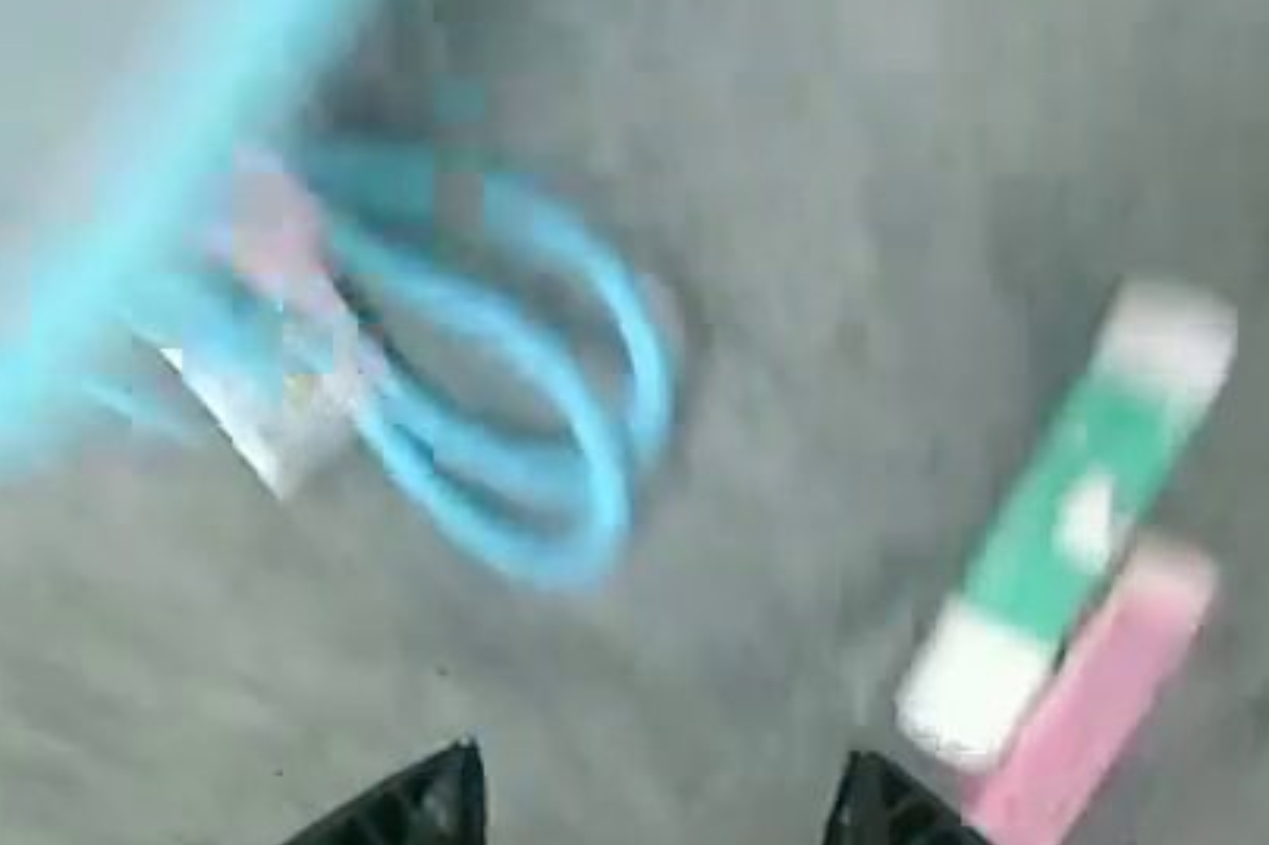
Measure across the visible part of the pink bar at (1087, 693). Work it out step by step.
Real size ≈ 1.6 cm
Edge pixels: (1057, 672), (1134, 726)
Apparent size = √((1134 − 1057)² + (726 − 672)²) = 94 px
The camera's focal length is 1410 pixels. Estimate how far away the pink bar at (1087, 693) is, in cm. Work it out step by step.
Depth = focal length × real size ÷ apparent size = 1410 × 1.6 ÷ 94 = 24.0 cm
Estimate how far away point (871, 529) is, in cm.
24.7
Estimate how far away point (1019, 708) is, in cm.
23.9
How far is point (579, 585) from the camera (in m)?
0.25
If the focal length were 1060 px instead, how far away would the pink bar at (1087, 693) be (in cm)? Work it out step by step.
Depth = focal length × real size ÷ apparent size = 1060 × 1.6 ÷ 94 = 18.0 cm
